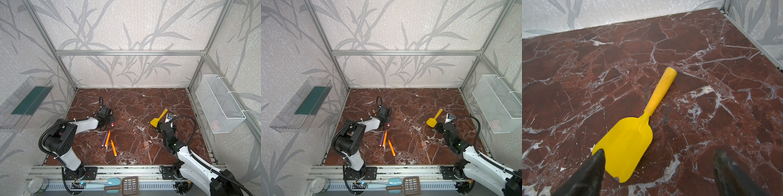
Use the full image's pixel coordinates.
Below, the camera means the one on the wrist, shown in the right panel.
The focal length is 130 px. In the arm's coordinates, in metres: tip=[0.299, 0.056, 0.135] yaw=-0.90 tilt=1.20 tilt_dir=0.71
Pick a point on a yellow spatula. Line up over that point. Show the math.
Yellow spatula: at (629, 142)
Where the gripper would land: (665, 180)
Gap right in the picture: about -0.056 m
Gap up in the picture: about 0.047 m
Picture right, in the arm's axes = (cos(yaw), sin(yaw)) = (cos(-0.90), sin(-0.90)) = (0.622, -0.783)
Picture up, in the arm's axes = (-sin(yaw), cos(yaw)) = (0.783, 0.622)
Move = gap right * picture right + gap up * picture up = -0.056 * (0.622, -0.783) + 0.047 * (0.783, 0.622) = (0.002, 0.073) m
New position = tip + move = (0.299, 0.056) + (0.002, 0.073) = (0.301, 0.129) m
Distance to move = sqrt(0.002^2 + 0.073^2) = 0.073 m
Already lined up (within 0.02 m)? 0.073 >= 0.02, so no
